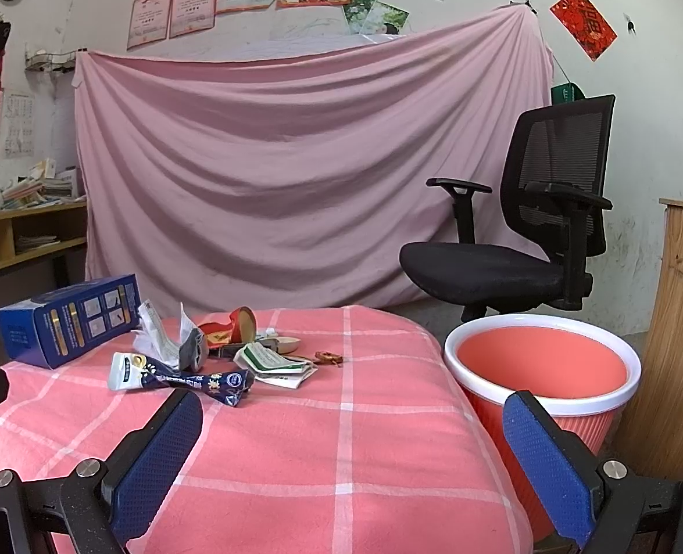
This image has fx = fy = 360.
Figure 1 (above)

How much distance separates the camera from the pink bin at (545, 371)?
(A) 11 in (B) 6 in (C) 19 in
C
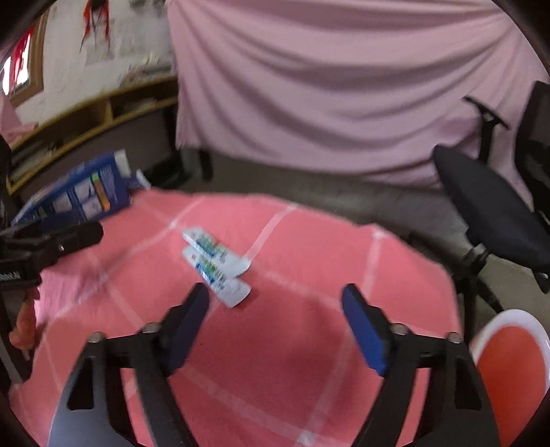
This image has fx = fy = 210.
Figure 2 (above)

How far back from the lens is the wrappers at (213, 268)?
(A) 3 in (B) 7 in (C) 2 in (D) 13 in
B
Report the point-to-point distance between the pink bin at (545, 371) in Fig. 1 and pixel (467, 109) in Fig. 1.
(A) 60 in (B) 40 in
B
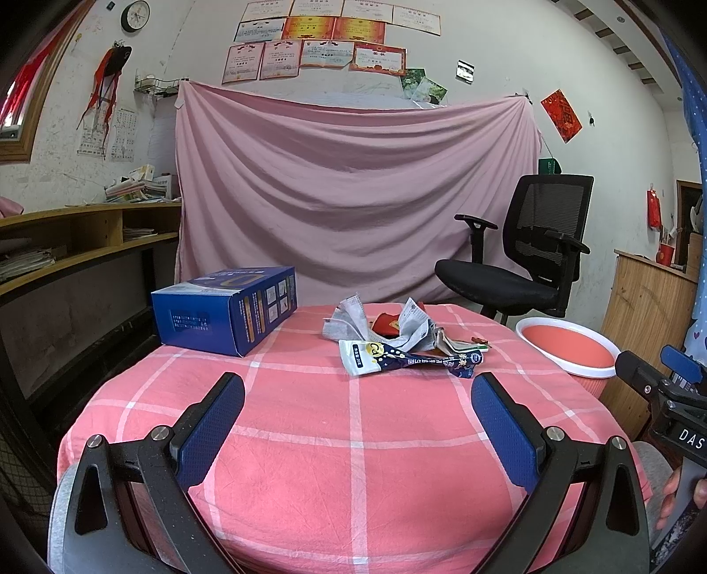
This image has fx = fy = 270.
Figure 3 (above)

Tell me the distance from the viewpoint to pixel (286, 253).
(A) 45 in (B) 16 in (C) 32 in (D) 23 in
A
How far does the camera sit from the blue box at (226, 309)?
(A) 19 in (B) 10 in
B
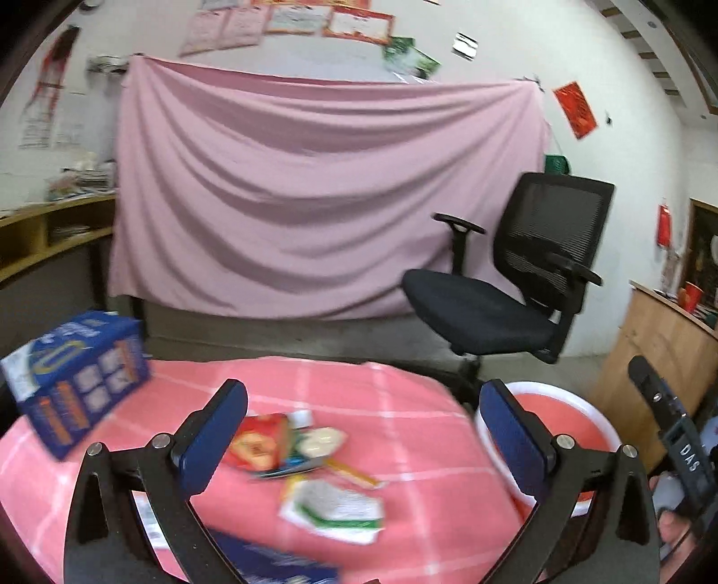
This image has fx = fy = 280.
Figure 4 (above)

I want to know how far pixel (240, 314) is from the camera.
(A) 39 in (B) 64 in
A
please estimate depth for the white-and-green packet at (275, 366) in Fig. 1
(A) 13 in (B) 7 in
A
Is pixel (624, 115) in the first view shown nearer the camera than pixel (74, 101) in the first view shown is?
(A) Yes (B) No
B
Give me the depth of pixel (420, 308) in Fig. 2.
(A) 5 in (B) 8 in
A
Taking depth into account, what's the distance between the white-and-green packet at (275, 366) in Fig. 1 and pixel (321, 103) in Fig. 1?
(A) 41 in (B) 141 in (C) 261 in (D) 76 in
A
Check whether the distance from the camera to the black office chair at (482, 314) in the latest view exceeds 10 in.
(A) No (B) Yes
B
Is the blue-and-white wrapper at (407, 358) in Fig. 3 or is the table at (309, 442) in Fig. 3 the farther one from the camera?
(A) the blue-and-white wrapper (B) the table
A
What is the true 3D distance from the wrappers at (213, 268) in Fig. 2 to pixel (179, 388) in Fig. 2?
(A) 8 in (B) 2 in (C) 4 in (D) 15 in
C
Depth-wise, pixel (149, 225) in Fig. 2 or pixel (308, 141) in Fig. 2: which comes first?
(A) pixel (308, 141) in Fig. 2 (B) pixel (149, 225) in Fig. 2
B
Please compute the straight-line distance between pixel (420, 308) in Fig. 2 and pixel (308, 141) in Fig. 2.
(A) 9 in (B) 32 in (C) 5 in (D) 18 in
B
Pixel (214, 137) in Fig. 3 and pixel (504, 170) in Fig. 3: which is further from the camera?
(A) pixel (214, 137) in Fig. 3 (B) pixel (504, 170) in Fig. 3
B
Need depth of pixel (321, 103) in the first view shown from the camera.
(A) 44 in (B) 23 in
A
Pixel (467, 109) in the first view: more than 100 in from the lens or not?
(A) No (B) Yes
A
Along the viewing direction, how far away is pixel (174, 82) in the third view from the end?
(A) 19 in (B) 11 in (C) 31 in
C
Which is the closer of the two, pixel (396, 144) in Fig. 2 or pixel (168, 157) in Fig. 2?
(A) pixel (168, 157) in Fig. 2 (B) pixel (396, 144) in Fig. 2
B
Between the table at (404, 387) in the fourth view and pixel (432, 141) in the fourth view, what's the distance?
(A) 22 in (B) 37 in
B
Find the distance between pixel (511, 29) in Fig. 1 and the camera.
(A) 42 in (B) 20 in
A
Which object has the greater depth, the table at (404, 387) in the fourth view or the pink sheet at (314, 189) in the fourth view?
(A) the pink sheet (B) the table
A
